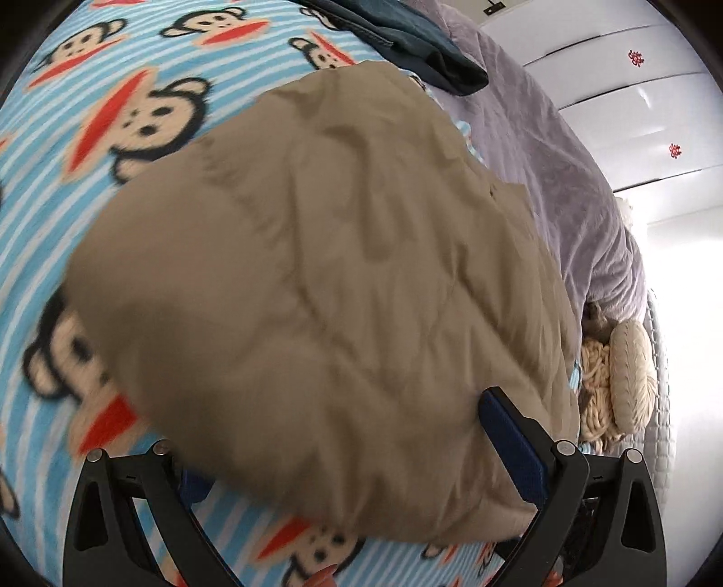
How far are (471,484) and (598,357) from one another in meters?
0.826

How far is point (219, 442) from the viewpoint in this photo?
0.063 metres

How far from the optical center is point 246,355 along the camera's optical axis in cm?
6.9

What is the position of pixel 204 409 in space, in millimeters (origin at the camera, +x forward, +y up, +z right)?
(61, -27, -42)

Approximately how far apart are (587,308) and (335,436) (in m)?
0.885

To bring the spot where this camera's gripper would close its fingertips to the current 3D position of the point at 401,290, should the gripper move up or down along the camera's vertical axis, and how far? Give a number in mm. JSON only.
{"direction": "up", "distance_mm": 41}

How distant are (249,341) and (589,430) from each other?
866 millimetres

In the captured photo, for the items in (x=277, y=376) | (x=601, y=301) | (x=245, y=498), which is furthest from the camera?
(x=601, y=301)

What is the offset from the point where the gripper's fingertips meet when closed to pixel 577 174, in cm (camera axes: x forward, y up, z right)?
(41.3, 40.8, 59.5)

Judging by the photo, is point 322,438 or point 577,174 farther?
point 577,174

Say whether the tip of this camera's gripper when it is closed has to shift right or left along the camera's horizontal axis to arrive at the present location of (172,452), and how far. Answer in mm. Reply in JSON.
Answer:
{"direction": "left", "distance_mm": 57}

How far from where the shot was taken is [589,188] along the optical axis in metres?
0.532

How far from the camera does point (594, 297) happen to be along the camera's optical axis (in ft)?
2.118

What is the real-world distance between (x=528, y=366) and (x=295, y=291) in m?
0.120

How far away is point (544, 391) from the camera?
134 mm

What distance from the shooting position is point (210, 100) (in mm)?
103

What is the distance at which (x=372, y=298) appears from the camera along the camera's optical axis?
9.4 centimetres

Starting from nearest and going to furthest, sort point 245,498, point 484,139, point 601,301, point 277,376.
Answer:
1. point 277,376
2. point 245,498
3. point 484,139
4. point 601,301

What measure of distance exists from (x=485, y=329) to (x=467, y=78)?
0.448 m

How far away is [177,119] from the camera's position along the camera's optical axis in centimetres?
9.2

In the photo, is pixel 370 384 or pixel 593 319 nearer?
pixel 370 384

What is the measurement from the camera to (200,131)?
0.100 meters

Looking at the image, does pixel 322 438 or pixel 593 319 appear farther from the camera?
pixel 593 319

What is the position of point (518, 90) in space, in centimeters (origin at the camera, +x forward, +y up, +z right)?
(52.7, 62.7, 44.3)

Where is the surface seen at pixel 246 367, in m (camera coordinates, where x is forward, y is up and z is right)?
(0.068, -0.016, -0.031)

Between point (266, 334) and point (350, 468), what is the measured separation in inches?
2.02

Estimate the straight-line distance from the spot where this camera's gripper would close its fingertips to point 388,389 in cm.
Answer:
4.1
